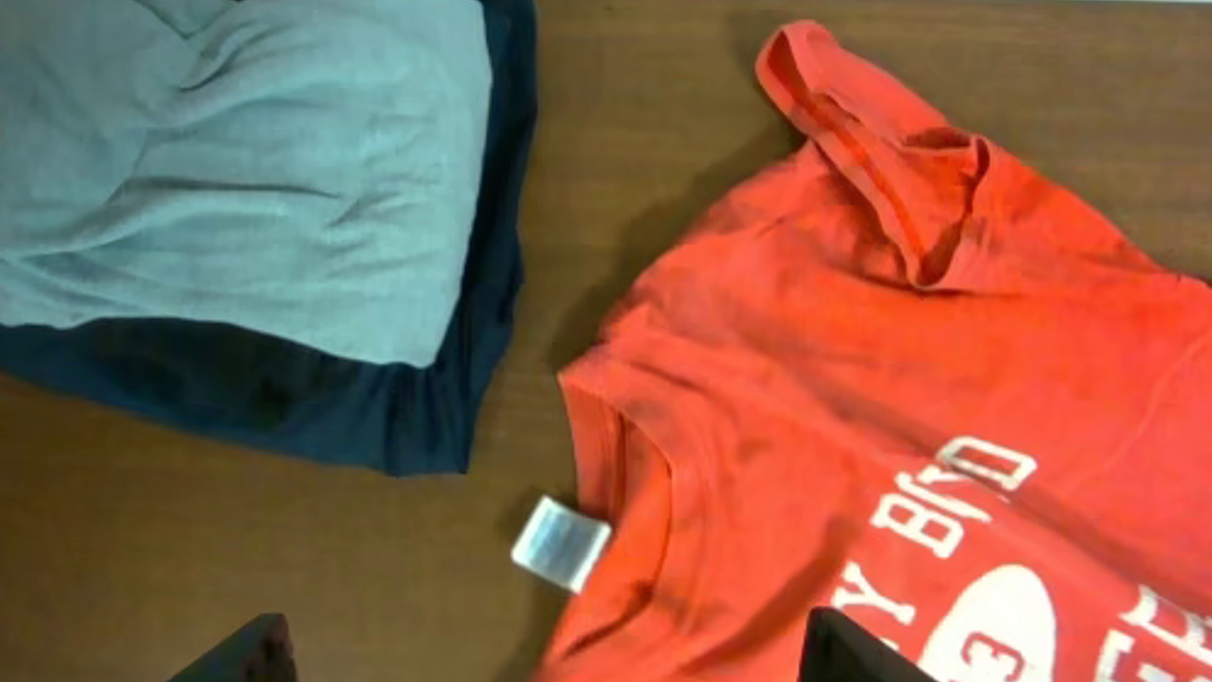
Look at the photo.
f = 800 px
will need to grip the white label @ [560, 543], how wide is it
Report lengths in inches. 1.5 inches.
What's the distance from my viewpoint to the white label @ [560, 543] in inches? 15.3 inches.
